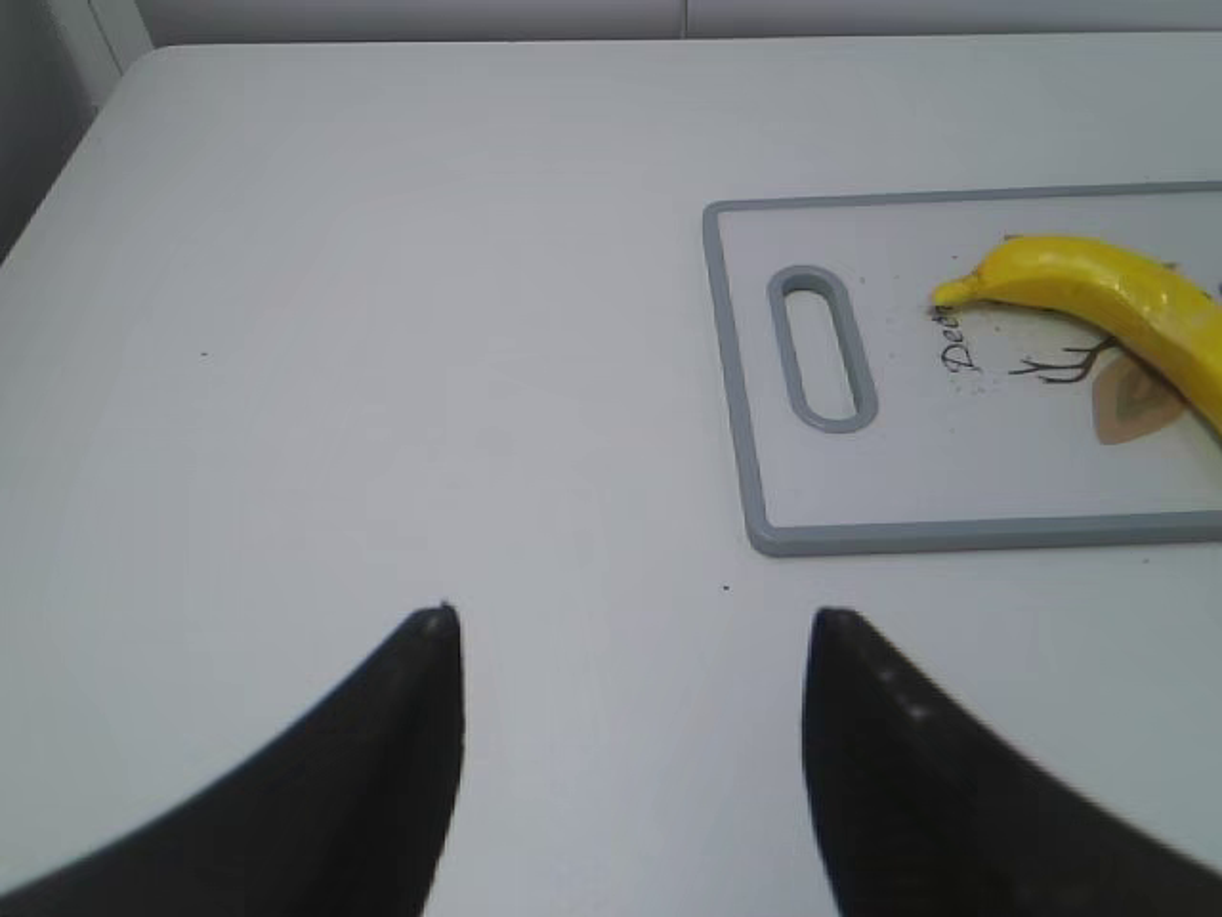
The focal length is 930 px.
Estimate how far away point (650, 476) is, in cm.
41.5
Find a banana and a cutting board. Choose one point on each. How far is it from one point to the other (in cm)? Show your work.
Banana: pixel (1104, 285), depth: about 43.8 cm
Cutting board: pixel (990, 425), depth: about 42.2 cm
Offset across the image: about 8.7 cm
Depth offset = 43.8 - 42.2 = 1.6 cm
Total distance = sqrt(offset across the image^2 + depth offset^2) = sqrt(8.7^2 + 1.6^2) = 8.8 cm
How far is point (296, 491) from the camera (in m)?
0.412
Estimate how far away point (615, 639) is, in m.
0.365
